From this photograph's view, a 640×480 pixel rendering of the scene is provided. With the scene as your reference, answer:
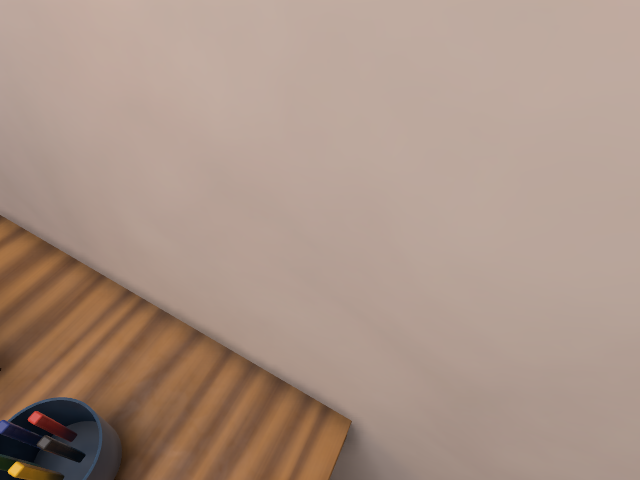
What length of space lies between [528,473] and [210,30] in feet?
1.75

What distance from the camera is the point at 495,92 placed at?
0.569ft

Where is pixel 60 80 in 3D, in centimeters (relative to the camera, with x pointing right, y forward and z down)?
(-21.4, 31.5, -13.1)

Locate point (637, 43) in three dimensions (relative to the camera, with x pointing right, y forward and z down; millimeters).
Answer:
(117, 141, -72)

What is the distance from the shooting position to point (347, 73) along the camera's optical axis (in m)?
0.20

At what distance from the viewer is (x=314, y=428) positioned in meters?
0.57

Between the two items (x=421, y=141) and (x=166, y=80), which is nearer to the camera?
(x=421, y=141)

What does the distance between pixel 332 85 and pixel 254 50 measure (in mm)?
49

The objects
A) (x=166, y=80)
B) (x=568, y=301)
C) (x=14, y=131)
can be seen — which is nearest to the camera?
(x=568, y=301)

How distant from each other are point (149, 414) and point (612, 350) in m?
0.55

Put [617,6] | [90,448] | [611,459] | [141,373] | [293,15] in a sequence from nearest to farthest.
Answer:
[617,6] < [293,15] < [611,459] < [90,448] < [141,373]

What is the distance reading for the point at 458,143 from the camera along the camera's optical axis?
0.20 meters

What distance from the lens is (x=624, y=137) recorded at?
0.16m

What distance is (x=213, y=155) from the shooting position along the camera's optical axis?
29.4 centimetres

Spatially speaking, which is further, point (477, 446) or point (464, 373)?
point (477, 446)

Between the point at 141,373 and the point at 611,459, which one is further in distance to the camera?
the point at 141,373

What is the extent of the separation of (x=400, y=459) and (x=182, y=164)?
561 mm

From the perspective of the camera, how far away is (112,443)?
45.7 cm

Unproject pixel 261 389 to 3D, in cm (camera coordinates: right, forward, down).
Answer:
(-8.9, 58.6, 22.9)

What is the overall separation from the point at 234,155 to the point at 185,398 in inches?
16.65

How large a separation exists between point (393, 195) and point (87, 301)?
1.869ft

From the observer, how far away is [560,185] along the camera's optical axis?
0.623ft

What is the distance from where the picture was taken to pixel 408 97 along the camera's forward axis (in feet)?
0.63
